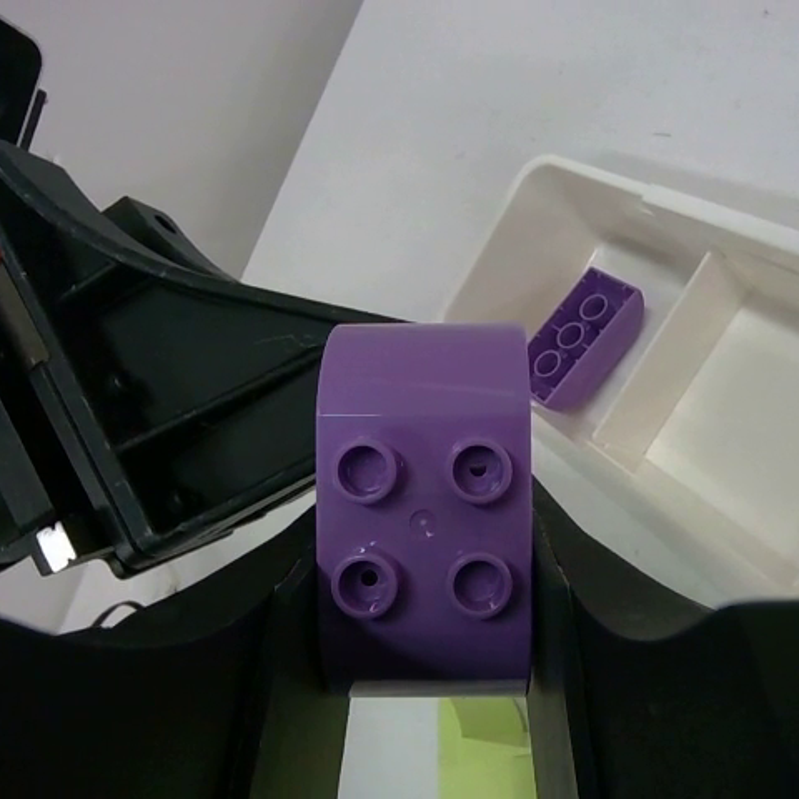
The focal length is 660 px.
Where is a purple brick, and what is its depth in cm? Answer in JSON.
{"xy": [421, 403], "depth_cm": 9.4}
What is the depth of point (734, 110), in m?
0.289
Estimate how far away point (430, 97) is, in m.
0.468
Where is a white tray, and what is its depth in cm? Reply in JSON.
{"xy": [791, 423], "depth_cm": 23.4}
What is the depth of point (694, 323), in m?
0.246
